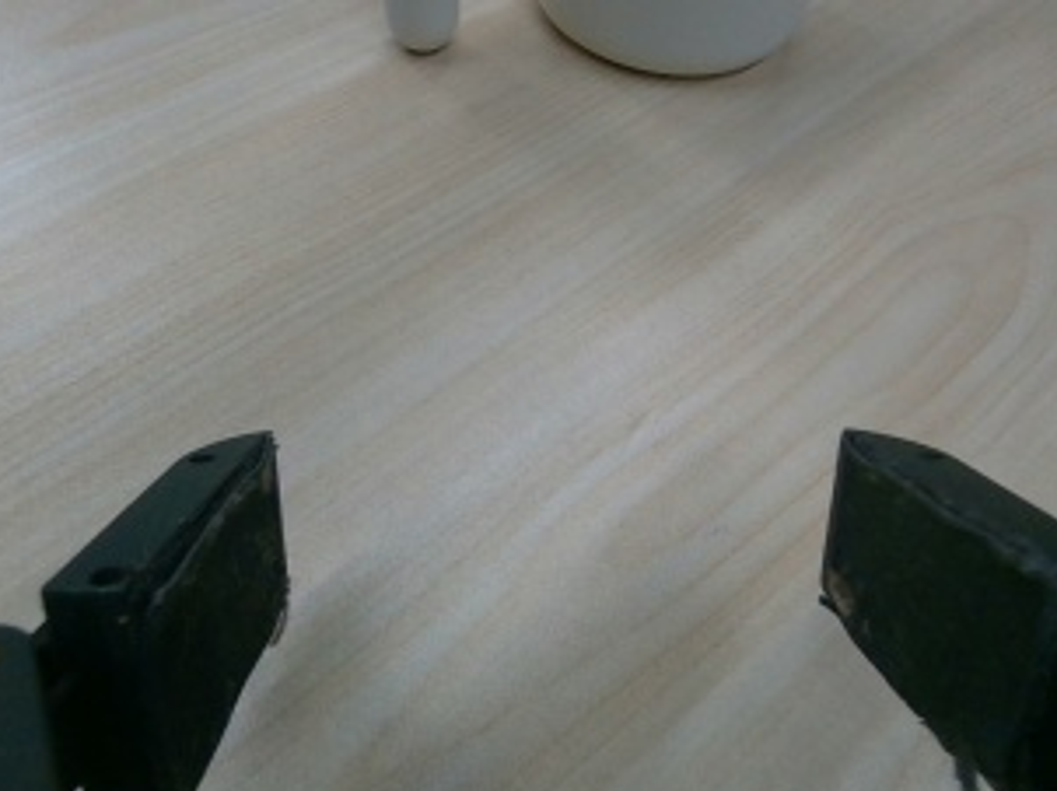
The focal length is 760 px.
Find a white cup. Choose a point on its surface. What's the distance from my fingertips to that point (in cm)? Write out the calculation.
Where the fingertips would meet: at (562, 470), depth ≈ 11.4 cm
White cup: at (663, 36), depth ≈ 17.6 cm
Ahead = object depth - fingertip depth = 17.6 - 11.4 = 6.2 cm
Right of the fingertips ≈ 2.9 cm
Down from the fingertips ≈ -9.7 cm
Distance = sqrt(ahead^2 + right^2 + down^2) = sqrt(6.2^2 + 2.9^2 + (-9.7)^2) = 11.9 cm
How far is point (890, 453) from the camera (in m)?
0.083
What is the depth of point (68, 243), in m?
0.149
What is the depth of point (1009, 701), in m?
0.065
